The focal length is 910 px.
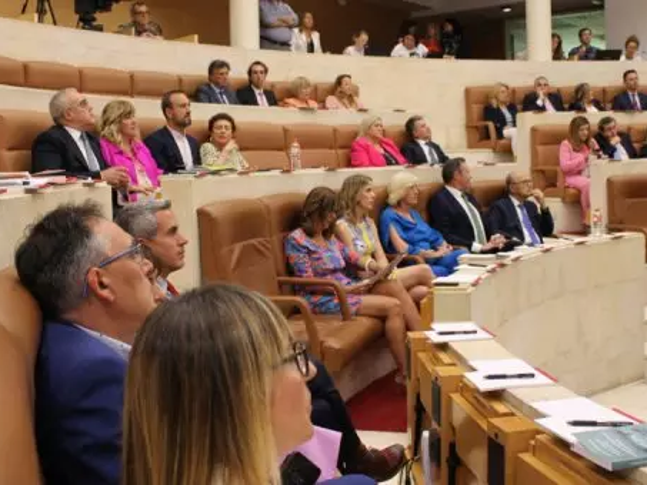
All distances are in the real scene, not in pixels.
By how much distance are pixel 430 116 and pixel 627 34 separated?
154 inches

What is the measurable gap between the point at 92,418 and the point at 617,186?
5.55 metres

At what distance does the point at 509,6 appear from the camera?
546 inches

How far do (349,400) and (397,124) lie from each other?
3.57 m

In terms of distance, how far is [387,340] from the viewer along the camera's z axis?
3757mm

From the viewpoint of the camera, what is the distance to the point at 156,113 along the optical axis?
4987 millimetres

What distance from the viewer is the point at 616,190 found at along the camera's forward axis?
618 cm

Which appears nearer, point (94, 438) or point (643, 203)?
point (94, 438)

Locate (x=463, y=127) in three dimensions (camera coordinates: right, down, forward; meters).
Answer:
(1.40, -1.15, 9.15)

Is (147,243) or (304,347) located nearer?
(304,347)

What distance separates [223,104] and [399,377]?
2.70 m

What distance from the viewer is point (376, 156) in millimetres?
5711

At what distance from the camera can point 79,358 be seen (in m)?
1.24

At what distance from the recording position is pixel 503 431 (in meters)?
1.43

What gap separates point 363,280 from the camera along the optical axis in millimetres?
3993

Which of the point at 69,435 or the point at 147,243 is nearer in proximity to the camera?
the point at 69,435

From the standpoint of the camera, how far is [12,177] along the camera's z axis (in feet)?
8.08

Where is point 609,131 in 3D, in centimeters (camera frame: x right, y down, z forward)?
(227, -88, 728)

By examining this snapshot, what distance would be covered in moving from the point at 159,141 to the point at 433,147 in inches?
99.2

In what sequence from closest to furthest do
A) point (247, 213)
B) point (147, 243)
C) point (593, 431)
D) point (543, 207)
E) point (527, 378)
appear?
point (593, 431), point (527, 378), point (147, 243), point (247, 213), point (543, 207)

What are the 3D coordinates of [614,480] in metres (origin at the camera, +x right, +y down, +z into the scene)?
(0.39, 0.32, 1.23)

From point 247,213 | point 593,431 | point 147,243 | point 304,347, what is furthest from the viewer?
point 247,213

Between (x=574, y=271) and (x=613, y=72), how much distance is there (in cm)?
596
